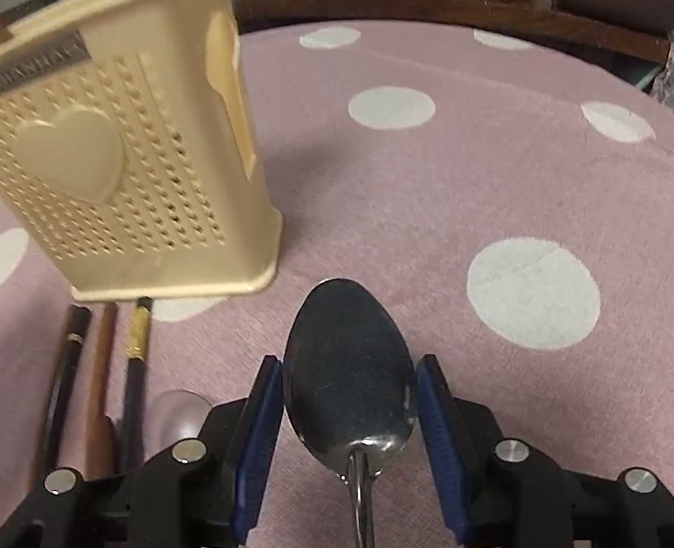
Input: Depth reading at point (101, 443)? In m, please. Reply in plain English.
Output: It's 0.165 metres away.
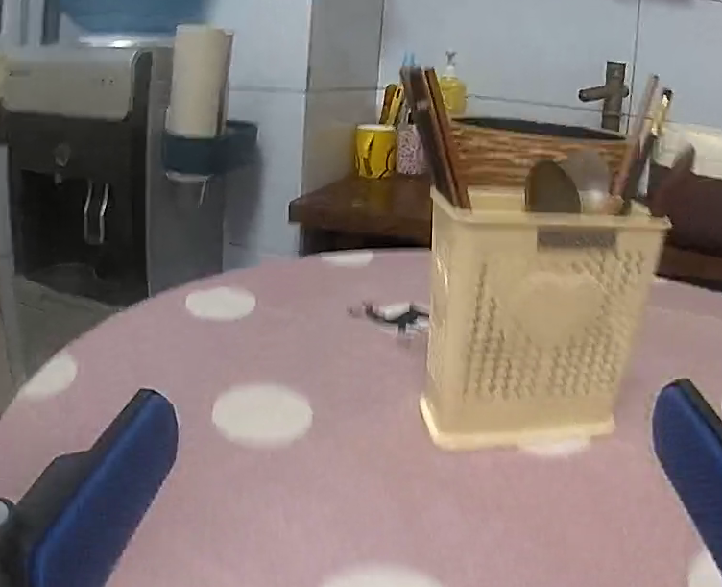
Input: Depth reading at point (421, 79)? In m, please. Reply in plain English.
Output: It's 0.342 metres away.
